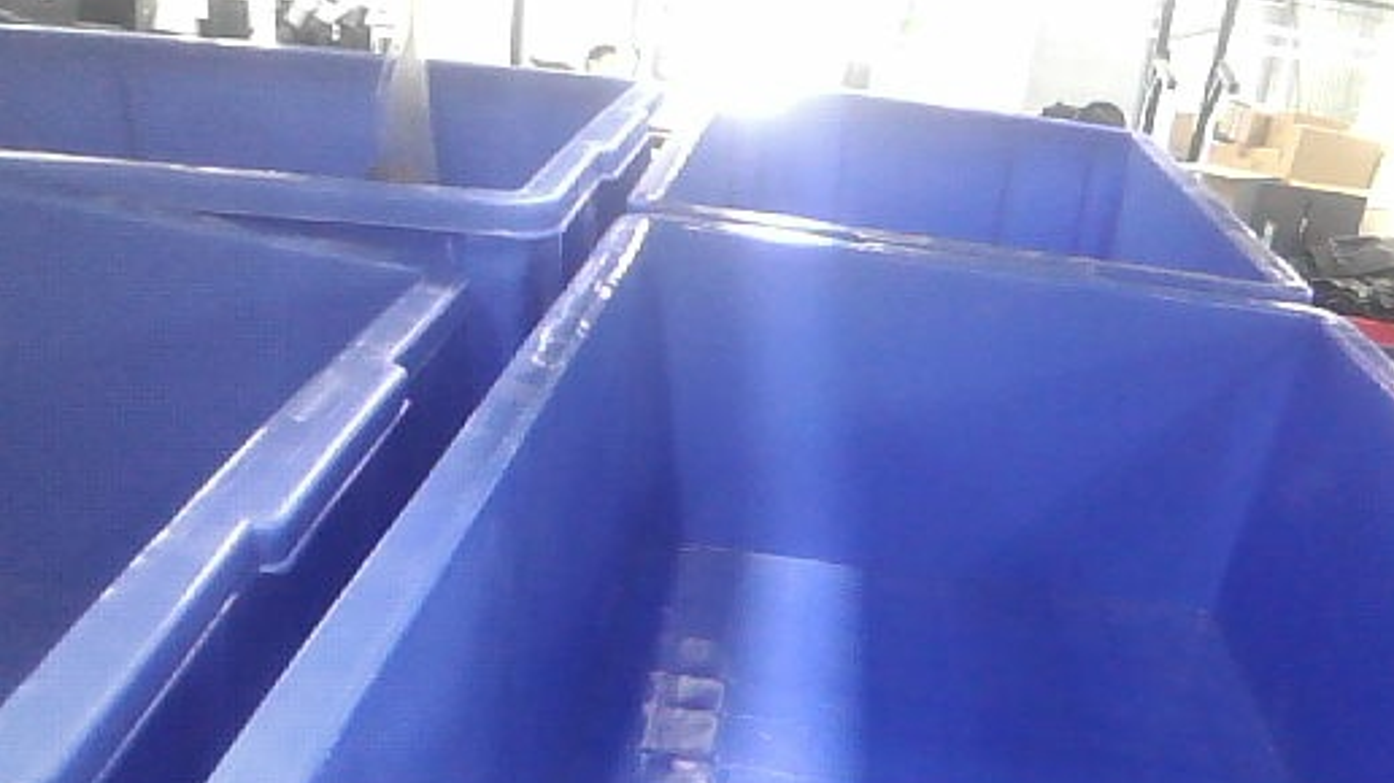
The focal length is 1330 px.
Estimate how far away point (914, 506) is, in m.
0.686
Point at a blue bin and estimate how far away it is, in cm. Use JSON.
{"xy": [973, 182], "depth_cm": 104.3}
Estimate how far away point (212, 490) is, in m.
0.346
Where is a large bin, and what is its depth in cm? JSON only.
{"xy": [222, 419], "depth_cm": 56.0}
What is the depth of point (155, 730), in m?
0.300
